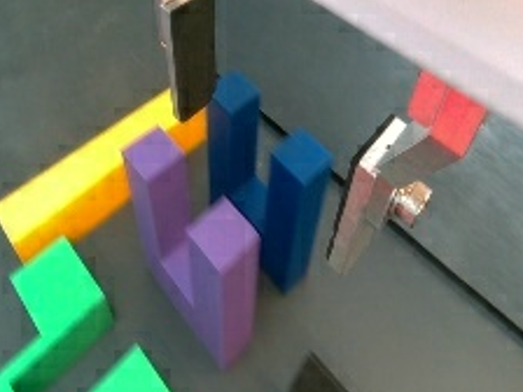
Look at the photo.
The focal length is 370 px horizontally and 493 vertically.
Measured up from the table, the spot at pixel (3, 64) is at 69 mm.
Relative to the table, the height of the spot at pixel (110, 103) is 20 mm.
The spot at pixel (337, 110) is 35 mm above the table.
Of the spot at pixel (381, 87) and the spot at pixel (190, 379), the spot at pixel (190, 379) is lower.
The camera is 262 mm above the table.
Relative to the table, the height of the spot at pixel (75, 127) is 20 mm.
